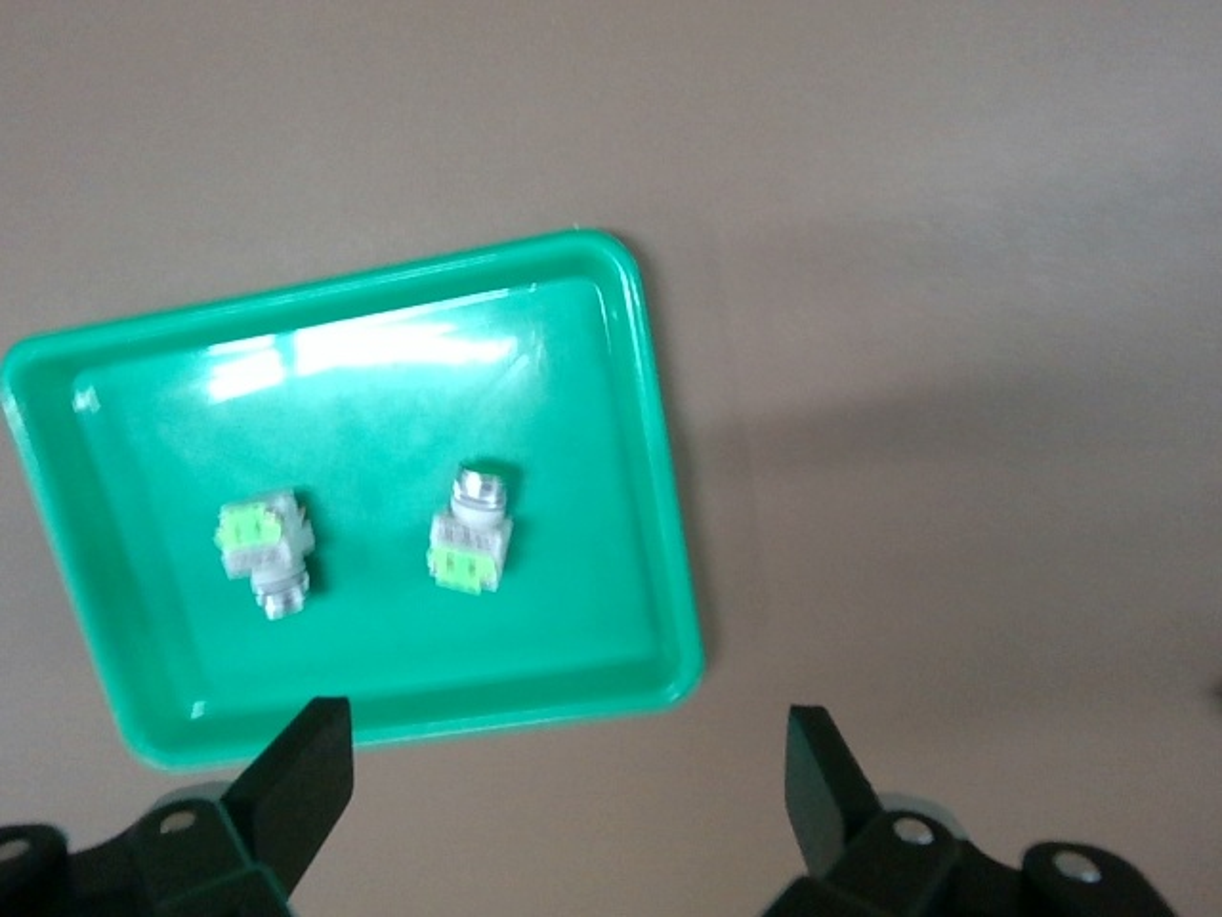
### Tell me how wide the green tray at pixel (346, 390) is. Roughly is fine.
Around 33 cm

